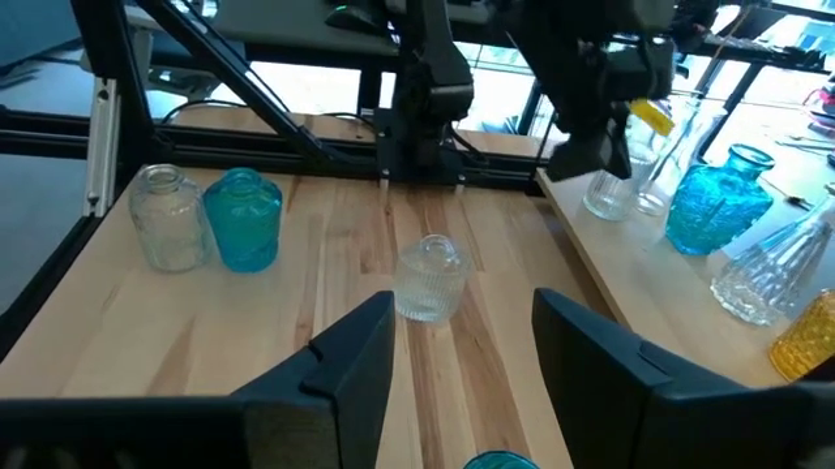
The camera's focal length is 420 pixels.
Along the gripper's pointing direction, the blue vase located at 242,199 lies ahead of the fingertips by eleven inches.
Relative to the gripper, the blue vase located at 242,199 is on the left.
